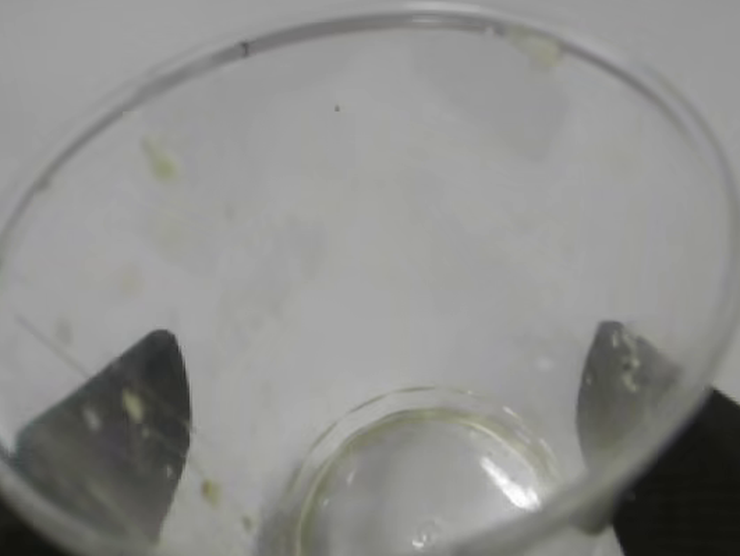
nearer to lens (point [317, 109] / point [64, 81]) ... point [317, 109]
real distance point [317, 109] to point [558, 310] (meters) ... 0.111
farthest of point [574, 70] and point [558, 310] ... point [574, 70]
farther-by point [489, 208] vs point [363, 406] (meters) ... 0.032
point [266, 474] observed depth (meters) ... 0.150
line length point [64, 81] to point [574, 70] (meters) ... 0.189
